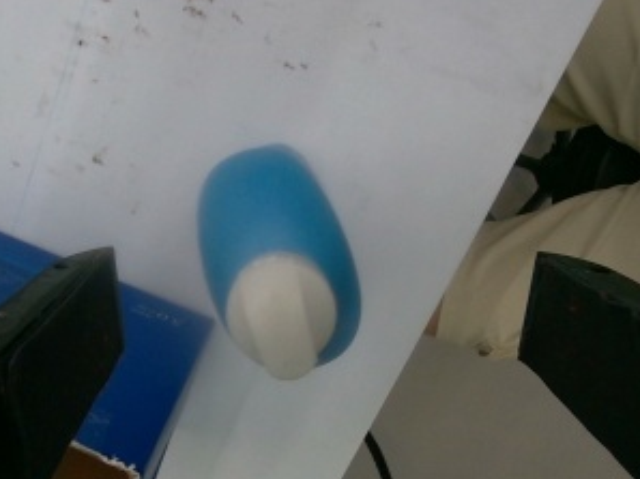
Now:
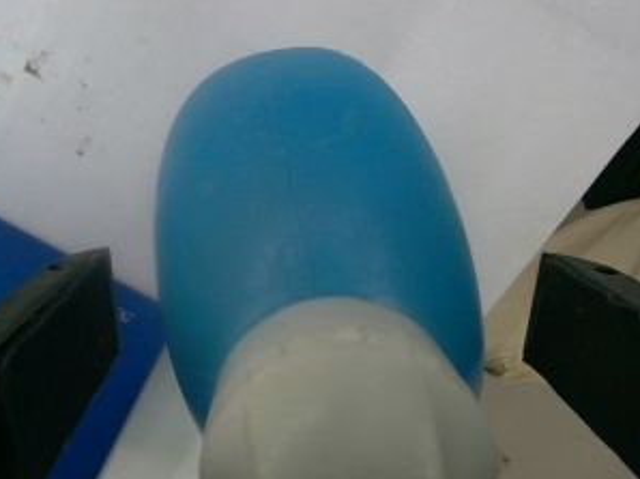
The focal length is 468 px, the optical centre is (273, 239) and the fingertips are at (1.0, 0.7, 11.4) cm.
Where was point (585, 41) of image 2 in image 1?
[472, 88]
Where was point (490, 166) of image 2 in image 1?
[421, 182]
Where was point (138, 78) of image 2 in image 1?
[168, 156]
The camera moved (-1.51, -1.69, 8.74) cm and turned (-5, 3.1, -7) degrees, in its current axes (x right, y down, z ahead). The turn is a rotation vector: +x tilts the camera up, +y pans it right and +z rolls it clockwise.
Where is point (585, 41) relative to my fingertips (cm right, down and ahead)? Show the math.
In image 1: (472, 88)
Lens distortion: small
Corrected for the turn = (472, 88) rotated by (5, -3.1, 7) degrees = (468, 70)
Parallax in x = 468 - 585 = -117 px
Pixels from centre = 468 - 273 = 195 px
Depth = (focal length * move right - pixels from centre * move ahead) / parallax = (468 * (-1.51) - 195 * 8.74) / (-117) = (-706.68 - 1704.3) / (-117) = -2410.98 / (-117) = 20.6 cm
Right of the camera: about 13.9 cm
Down from the camera: about -8.8 cm
From the fingertips = (right, down, depth) - fingertips = (13.9, -8.8, 20.6) - (1.0, 0.7, 11.4) = (12.9, -9.5, 9.2) cm
Between the fingers? no
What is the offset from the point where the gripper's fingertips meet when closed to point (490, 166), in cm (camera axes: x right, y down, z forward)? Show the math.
In image 1: (421, 182)
Lens distortion: small
Corrected for the turn = (421, 182) rotated by (5, -3.1, 7) degrees = (404, 158)
Parallax in x = 404 - 490 = -86 px
Pixels from centre = 404 - 273 = 131 px
Depth = (focal length * move right - pixels from centre * move ahead) / parallax = (468 * (-1.51) - 131 * 8.74) / (-86) = (-706.68 - 1144.94) / (-86) = -1851.62 / (-86) = 21.5 cm
Right of the camera = (x - centre x) * depth / focal length = (490 - 273) * 21.5 / 468 = 10.0 cm
Down from the camera = (y - centre y) * depth / focal length = (166 - 239) * 21.5 / 468 = -3.4 cm
From the fingertips = (right, down, depth) - fingertips = (10.0, -3.4, 21.5) - (1.0, 0.7, 11.4) = (9.0, -4.1, 10.1) cm
Between the fingers? no
